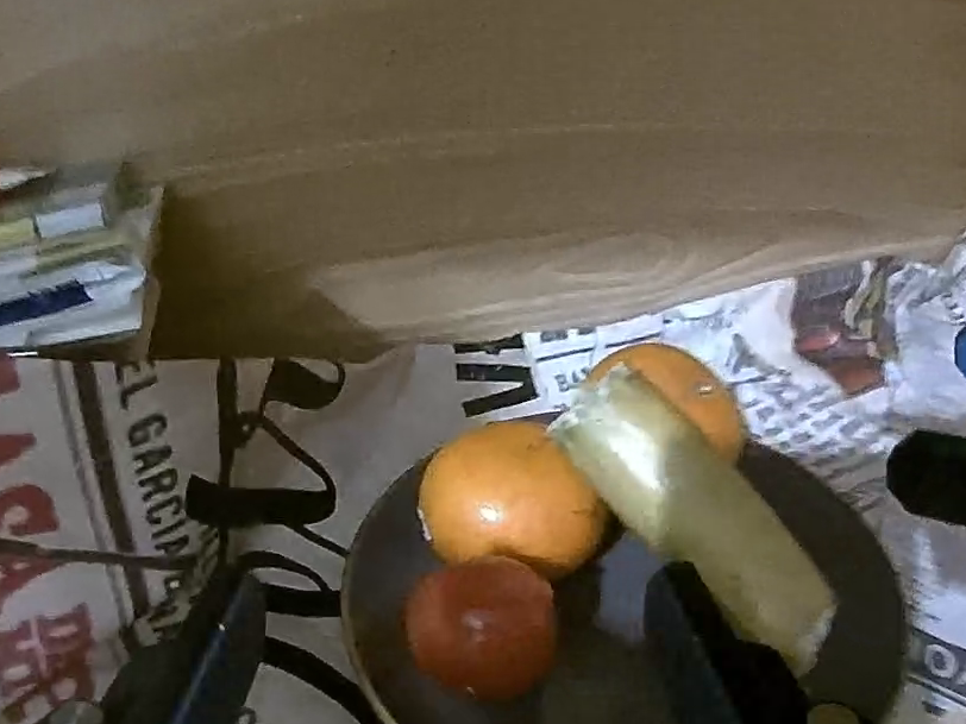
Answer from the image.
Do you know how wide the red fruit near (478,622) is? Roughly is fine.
Around 4 centimeters

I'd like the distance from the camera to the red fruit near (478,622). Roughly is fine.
Around 19 centimeters

